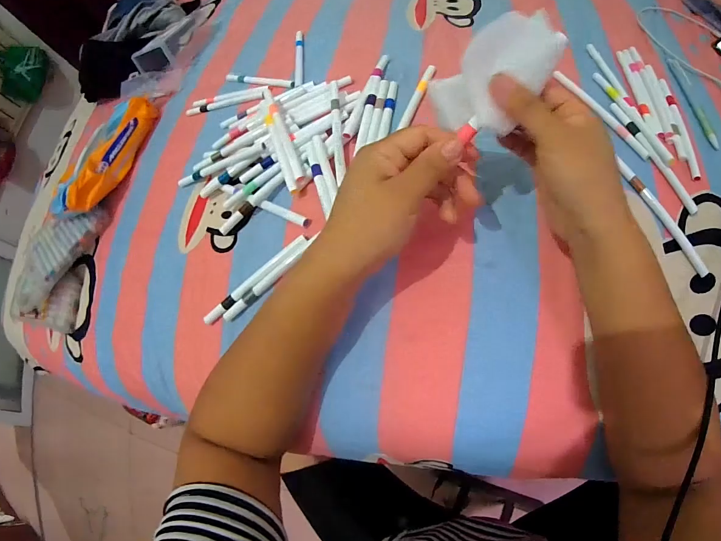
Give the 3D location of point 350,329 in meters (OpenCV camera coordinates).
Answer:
(-0.008, 0.048, 0.299)

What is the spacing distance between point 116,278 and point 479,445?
453 millimetres

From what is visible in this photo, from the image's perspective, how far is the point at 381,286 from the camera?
30.1cm

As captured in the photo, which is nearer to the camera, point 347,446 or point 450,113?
point 450,113

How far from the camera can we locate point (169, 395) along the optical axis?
36.4 centimetres

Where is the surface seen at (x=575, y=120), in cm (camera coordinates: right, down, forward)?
(12.8, -9.5, 18.9)

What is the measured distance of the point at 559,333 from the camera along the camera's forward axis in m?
0.250

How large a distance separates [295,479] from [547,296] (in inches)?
17.42

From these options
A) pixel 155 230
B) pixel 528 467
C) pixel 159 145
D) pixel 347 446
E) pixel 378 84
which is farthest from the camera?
pixel 159 145

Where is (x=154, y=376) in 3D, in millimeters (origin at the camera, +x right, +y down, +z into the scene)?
(-237, 114, 366)

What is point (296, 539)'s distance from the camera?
46.8 centimetres

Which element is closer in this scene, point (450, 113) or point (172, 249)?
point (450, 113)

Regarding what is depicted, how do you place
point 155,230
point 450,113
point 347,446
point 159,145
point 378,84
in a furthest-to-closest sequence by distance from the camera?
point 159,145
point 155,230
point 378,84
point 347,446
point 450,113

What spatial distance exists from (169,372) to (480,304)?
32.5 centimetres

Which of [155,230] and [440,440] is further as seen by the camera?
[155,230]

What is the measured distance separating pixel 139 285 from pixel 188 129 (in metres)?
0.221

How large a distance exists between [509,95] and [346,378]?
0.242 m

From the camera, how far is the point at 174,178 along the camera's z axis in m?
0.423

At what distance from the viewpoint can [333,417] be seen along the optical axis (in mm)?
306

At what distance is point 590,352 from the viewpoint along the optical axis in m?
0.239

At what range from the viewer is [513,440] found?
0.833 ft

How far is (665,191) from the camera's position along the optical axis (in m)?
0.243

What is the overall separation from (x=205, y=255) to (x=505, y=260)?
29.3cm
